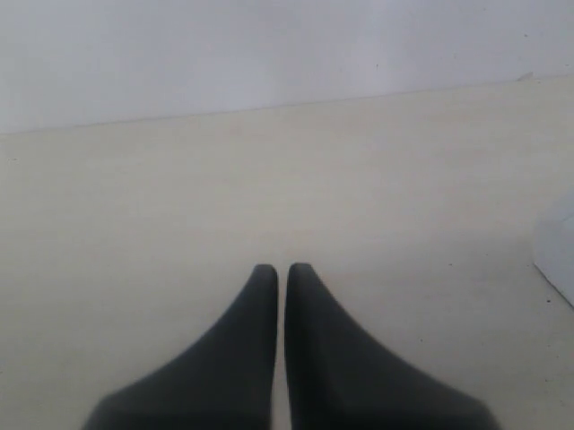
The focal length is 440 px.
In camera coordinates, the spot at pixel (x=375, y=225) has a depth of 38.0 cm.
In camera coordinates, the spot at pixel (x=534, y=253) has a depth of 31.2 cm.
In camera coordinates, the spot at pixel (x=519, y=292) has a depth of 30.0 cm.
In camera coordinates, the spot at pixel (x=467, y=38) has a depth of 59.2 cm.
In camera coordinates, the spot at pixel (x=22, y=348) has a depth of 31.8 cm.
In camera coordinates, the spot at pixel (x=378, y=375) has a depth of 6.5 cm.
